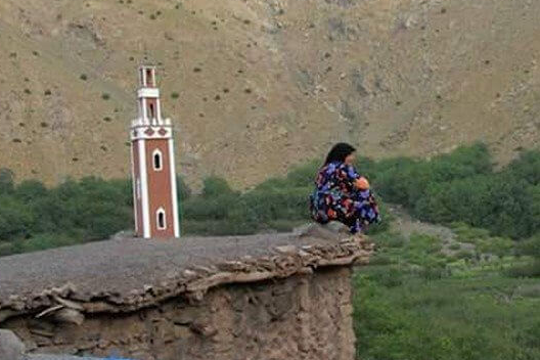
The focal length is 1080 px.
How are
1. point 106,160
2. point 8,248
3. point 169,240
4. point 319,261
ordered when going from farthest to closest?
point 106,160, point 8,248, point 169,240, point 319,261

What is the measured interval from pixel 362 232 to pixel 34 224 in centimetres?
3672

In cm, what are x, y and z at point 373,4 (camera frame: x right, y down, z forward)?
(647, -1093, 6745)

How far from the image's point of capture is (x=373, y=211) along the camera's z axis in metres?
9.47

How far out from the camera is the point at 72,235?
44.4m

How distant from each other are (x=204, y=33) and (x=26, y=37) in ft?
33.6

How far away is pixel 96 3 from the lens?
204ft

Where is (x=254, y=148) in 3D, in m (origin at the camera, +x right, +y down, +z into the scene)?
(-0.84, -1.65, 57.21)

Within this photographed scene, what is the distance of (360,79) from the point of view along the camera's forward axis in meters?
63.5

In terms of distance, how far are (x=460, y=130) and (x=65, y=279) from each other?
49878 millimetres

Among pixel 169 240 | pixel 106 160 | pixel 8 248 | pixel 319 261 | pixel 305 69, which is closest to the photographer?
pixel 319 261

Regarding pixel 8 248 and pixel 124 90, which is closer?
pixel 8 248

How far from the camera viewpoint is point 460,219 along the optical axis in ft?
166

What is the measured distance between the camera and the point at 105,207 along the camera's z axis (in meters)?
46.0

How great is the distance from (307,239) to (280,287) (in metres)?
0.65

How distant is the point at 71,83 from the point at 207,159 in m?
8.35

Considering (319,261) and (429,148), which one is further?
(429,148)

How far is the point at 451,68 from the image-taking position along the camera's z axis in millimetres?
60864

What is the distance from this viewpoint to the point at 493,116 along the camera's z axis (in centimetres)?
5582

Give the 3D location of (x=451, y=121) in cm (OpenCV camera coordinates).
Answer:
(955, -309, 5698)

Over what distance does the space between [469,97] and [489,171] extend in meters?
6.07

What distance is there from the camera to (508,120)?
55047 mm

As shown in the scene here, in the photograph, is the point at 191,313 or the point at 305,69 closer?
the point at 191,313
